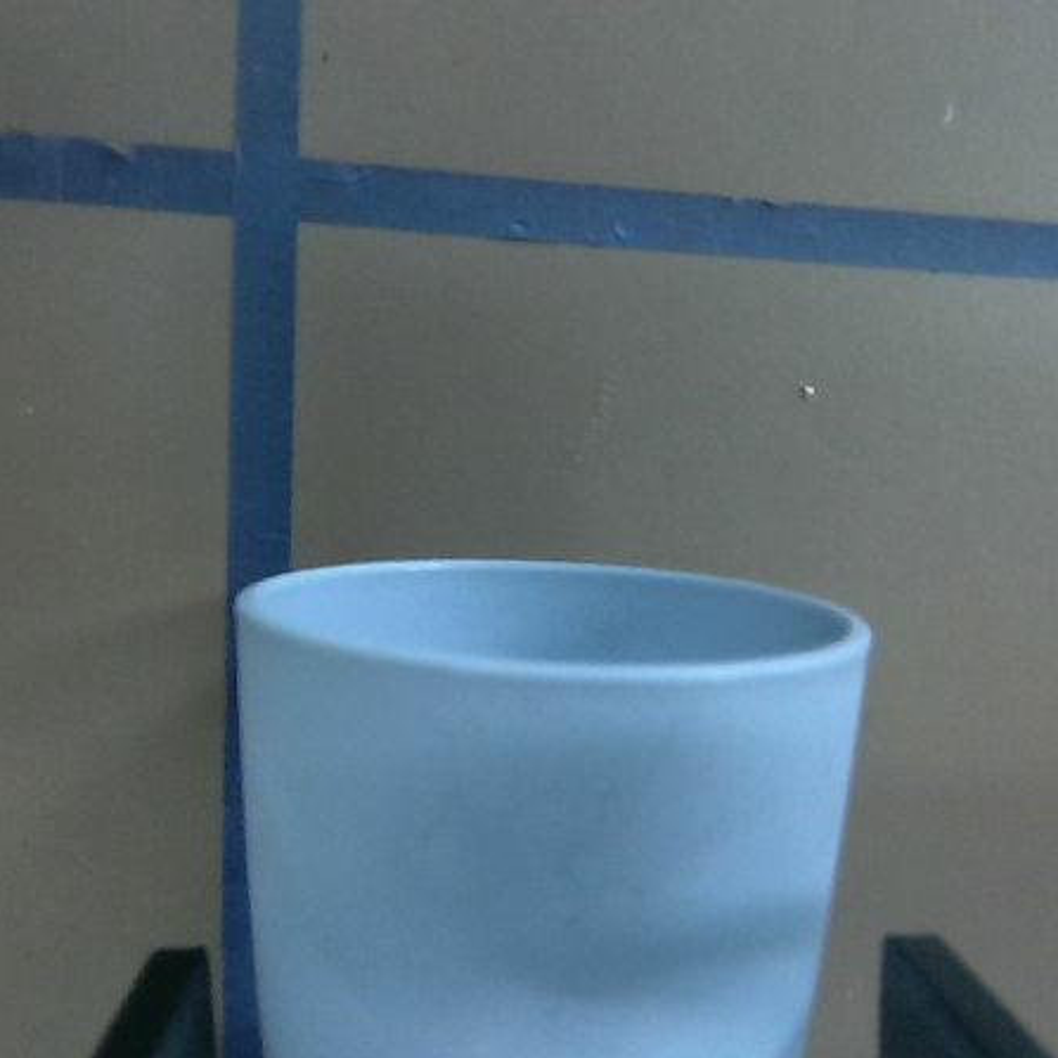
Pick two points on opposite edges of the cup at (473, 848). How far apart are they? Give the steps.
Actual size ≈ 9.6 cm
Edge pixels: (249, 848), (836, 848)
Size in the image = 836 − 249 = 587 px
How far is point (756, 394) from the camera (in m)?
0.189
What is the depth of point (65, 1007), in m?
0.174
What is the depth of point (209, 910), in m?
0.177
